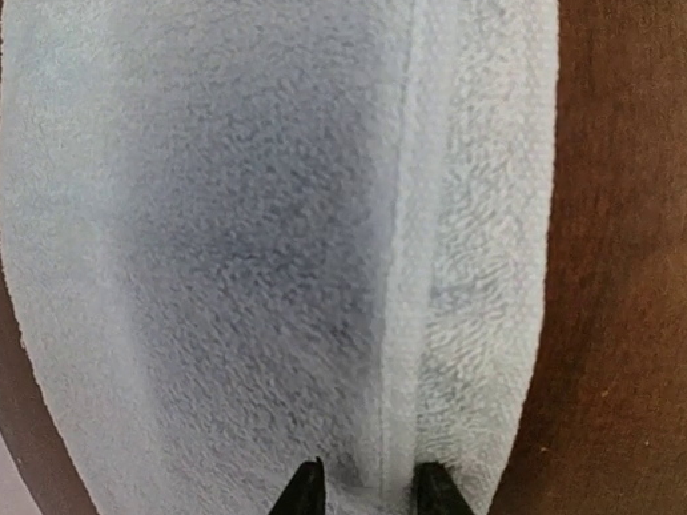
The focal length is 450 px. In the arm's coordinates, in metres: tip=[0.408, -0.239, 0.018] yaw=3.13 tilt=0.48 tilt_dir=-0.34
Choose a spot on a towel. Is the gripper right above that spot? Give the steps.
Towel: at (277, 132)
Spot straight below the gripper: (371, 483)
Gap right in the image ≈ -0.019 m
Gap up in the image ≈ 0.076 m
Image right, in the arm's axes = (cos(yaw), sin(yaw)) = (cos(3.13), sin(3.13)) = (-1.000, 0.012)
Image up, in the arm's axes = (-sin(yaw), cos(yaw)) = (-0.012, -1.000)
Move = gap right · image right + gap up · image up = -0.019 · (-1.000, 0.012) + 0.076 · (-0.012, -1.000) = (0.018, -0.076) m
New position = tip + move = (0.408, -0.239) + (0.018, -0.076) = (0.426, -0.315) m
Distance to move = √(0.018² + (-0.076)²) = 0.078 m
Lined up (within 0.02 m)? 0.078 ≥ 0.02, so no
